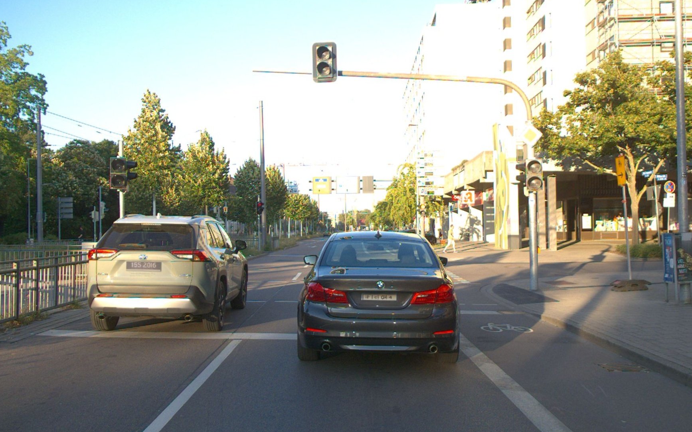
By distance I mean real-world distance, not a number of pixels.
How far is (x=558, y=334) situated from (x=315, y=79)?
9.43 meters

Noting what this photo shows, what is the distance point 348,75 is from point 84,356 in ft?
35.1

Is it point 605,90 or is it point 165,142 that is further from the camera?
point 605,90

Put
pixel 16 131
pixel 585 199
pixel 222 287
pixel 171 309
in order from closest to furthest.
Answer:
pixel 171 309, pixel 222 287, pixel 585 199, pixel 16 131

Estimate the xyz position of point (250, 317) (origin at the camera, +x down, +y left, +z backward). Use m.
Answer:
(1.64, 1.62, -10.93)

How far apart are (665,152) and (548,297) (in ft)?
87.7

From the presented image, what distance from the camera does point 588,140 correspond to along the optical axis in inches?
1244

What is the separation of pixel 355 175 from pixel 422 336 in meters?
68.8

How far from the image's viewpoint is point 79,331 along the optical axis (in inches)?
367

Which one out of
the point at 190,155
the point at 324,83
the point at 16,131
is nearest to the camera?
the point at 324,83

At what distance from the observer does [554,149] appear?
115 ft

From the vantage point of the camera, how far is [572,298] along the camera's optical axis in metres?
13.5

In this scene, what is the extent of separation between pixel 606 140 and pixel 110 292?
91.3 feet

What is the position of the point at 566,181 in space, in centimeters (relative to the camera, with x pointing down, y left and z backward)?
(-257, -1722, -5022)

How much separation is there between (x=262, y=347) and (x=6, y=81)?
72860 mm

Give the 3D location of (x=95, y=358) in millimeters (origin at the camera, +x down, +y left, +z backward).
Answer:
(1601, 2943, -7559)

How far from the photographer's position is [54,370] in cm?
682

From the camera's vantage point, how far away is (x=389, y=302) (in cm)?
646

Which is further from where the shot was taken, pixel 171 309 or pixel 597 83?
pixel 597 83

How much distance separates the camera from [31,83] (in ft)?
216

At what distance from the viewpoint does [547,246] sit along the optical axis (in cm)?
3976

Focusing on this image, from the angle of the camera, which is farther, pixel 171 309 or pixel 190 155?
pixel 190 155

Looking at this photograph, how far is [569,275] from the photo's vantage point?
62.6 ft
